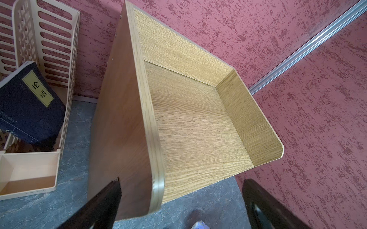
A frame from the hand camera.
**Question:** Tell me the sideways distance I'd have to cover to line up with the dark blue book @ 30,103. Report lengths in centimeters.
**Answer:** 34.3 cm to the left

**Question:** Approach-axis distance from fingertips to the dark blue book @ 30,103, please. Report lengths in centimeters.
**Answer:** 20.7 cm

